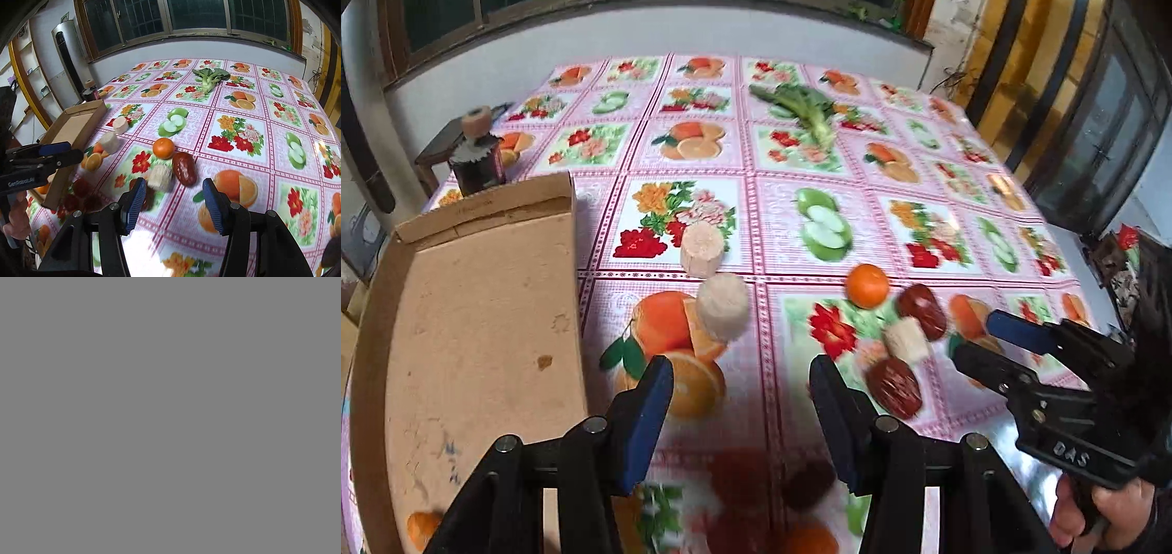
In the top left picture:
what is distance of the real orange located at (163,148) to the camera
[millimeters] 189 millimeters
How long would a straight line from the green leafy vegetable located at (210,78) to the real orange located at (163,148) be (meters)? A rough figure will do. 0.26 meters
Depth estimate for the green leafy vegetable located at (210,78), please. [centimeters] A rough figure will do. 33 centimeters
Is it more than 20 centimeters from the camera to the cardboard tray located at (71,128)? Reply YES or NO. YES
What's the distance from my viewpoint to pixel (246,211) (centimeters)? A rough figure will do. 6 centimeters
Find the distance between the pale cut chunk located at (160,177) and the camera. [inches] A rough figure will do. 6 inches
